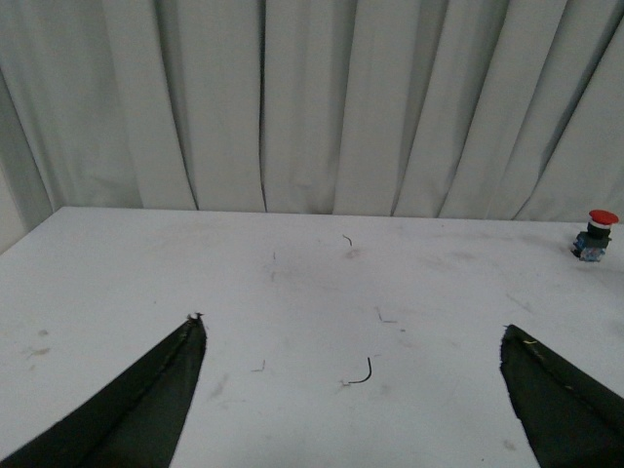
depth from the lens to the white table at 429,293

I'd estimate 527 mm.

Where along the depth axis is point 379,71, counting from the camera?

Close to 541 mm.

